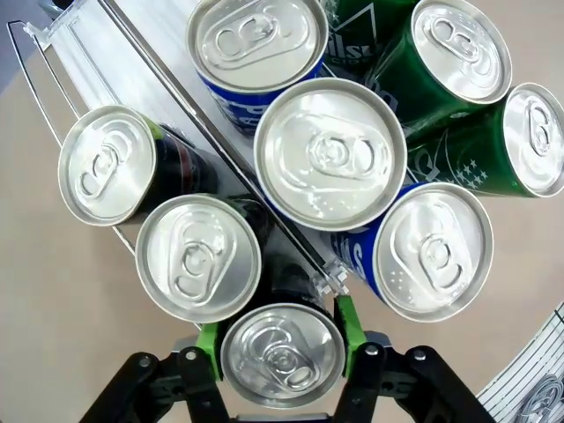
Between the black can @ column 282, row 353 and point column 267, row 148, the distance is 7.5 cm.
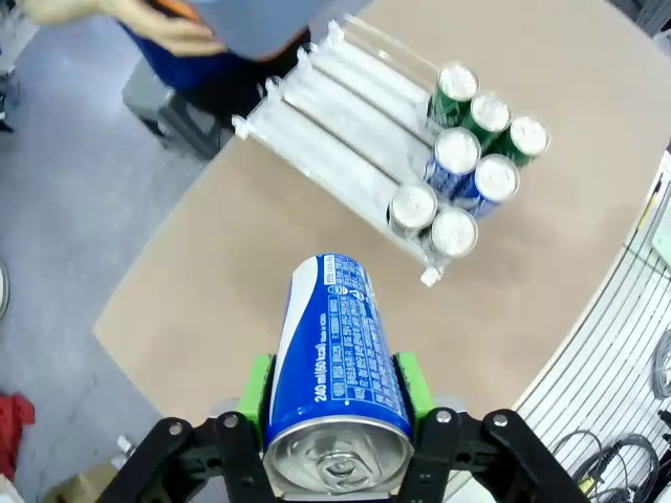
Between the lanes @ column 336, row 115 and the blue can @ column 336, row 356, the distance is 49.3 cm.
